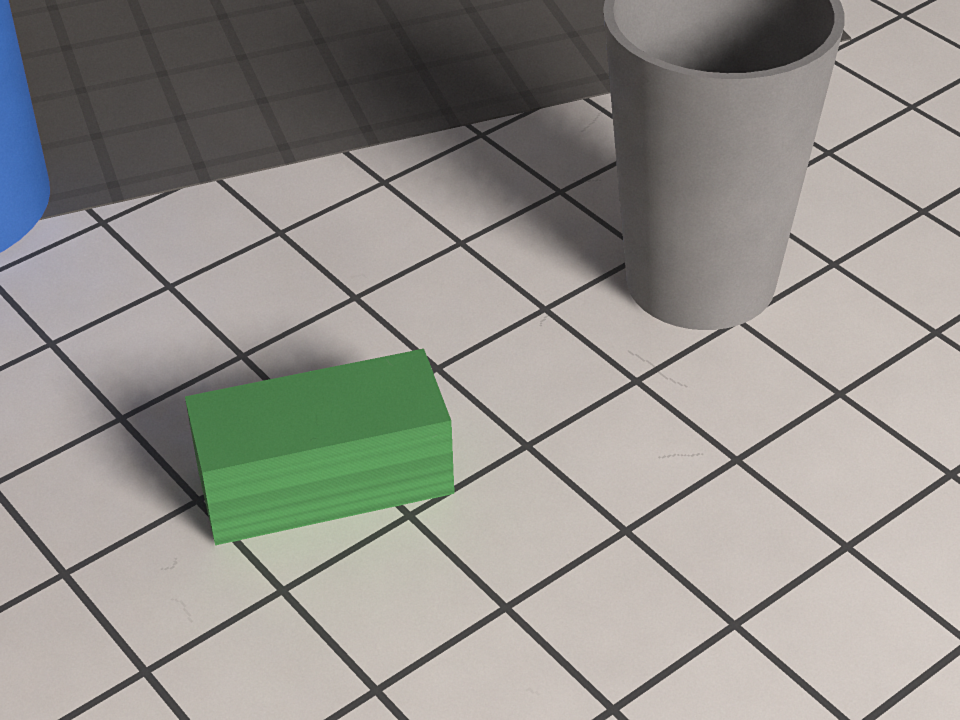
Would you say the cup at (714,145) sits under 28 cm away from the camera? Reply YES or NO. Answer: NO
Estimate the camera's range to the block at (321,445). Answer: 51.6 cm, roughly.
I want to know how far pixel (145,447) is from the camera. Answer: Looks like 56.0 cm.
